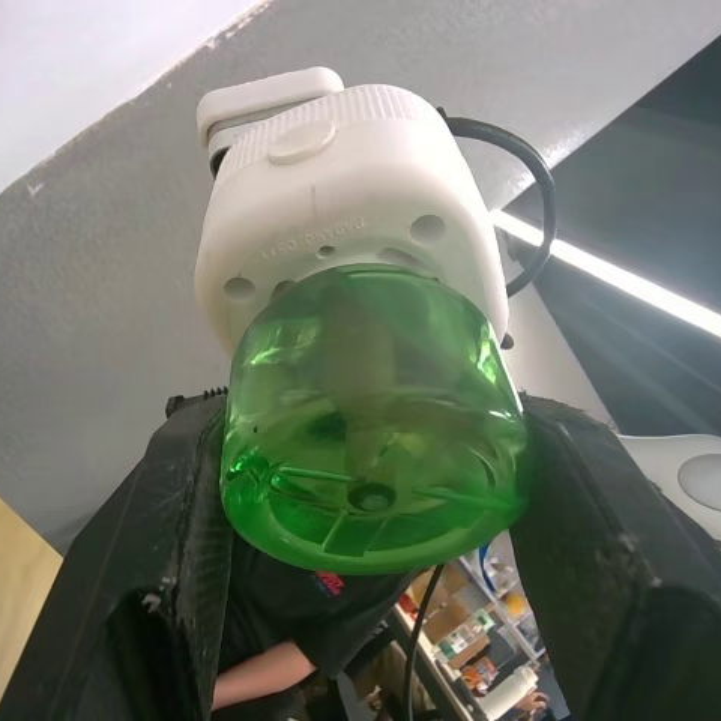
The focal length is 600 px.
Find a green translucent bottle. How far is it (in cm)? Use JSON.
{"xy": [373, 446], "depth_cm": 7.3}
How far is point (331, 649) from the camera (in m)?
1.076
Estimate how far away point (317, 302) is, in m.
0.087
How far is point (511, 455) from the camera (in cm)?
7.5
